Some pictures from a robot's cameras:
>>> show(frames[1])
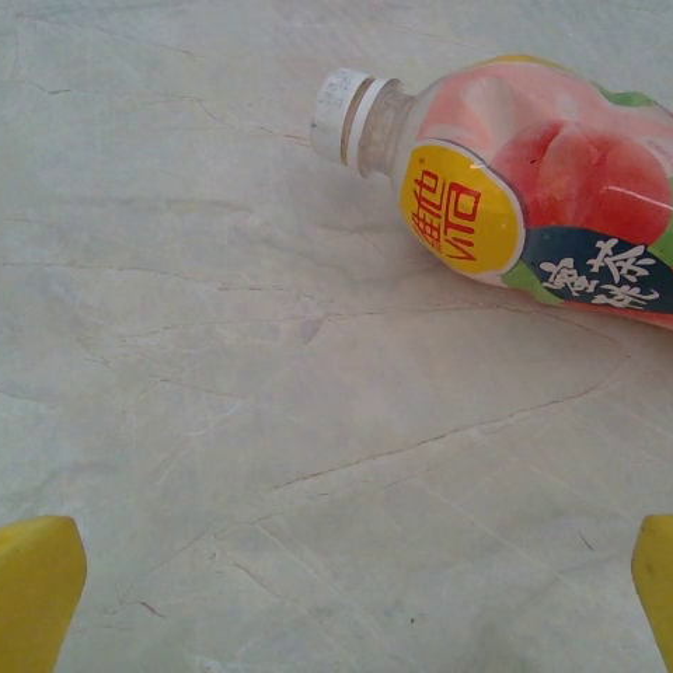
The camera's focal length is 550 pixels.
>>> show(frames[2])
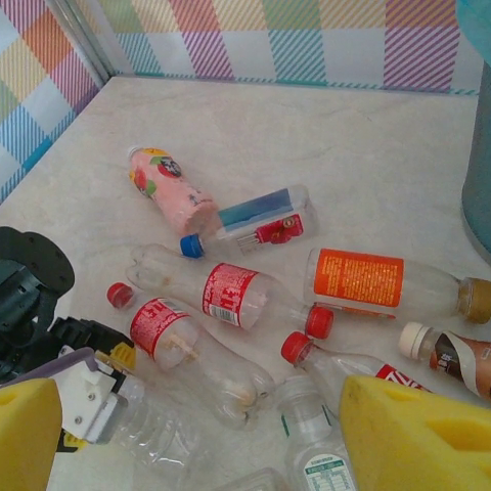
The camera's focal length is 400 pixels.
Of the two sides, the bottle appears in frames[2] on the right.
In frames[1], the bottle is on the right.
